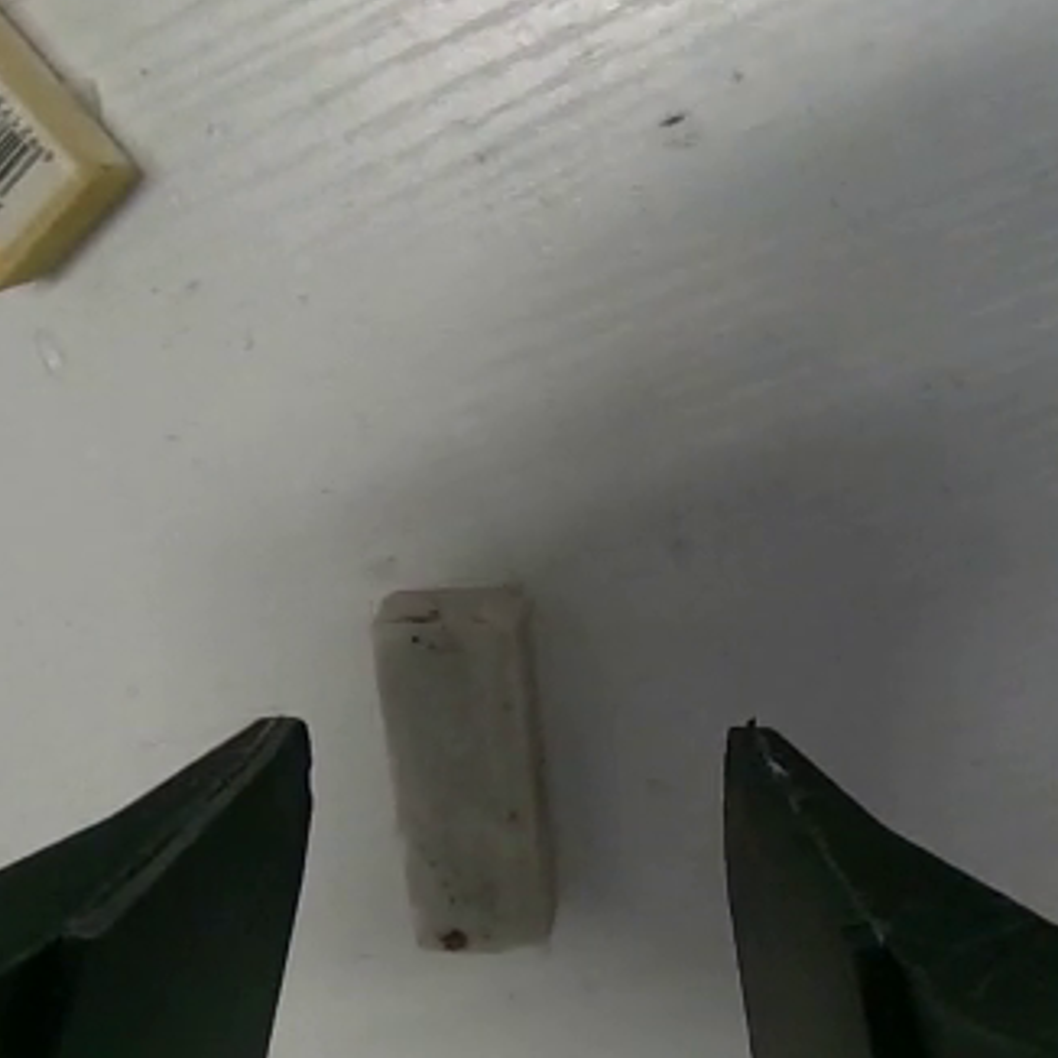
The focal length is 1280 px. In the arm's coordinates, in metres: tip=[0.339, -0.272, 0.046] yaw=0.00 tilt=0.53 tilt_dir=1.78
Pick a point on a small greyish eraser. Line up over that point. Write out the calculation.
Small greyish eraser: at (446, 647)
Where the gripper would land: (547, 647)
Gap right in the picture: about -0.013 m
Gap up in the picture: about 0.002 m
Picture right, in the arm's axes = (cos(yaw), sin(yaw)) = (cos(0.00), sin(0.00)) = (1.000, 0.000)
Picture up, in the arm's axes = (-sin(yaw), cos(yaw)) = (0.000, 1.000)
Move = gap right * picture right + gap up * picture up = -0.013 * (1.000, 0.000) + 0.002 * (0.000, 1.000) = (-0.013, 0.002) m
Goal = tip + move = (0.339, -0.272) + (-0.013, 0.002) = (0.326, -0.270) m
Distance to move = sqrt((-0.013)^2 + 0.002^2) = 0.013 m
Already lined up (within 0.02 m)? 0.013 < 0.02, so yes
